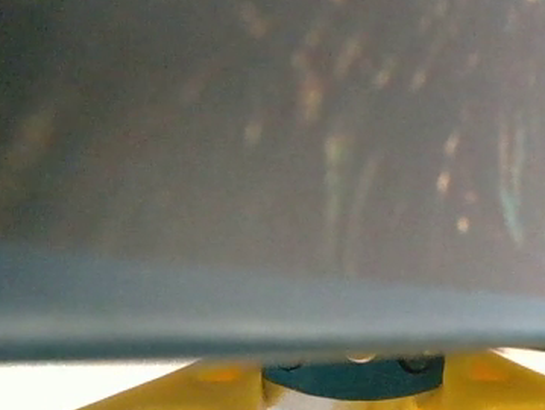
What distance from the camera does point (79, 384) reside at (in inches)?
5.03

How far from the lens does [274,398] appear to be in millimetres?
88

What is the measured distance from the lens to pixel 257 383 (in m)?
0.08

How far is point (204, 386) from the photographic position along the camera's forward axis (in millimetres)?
79
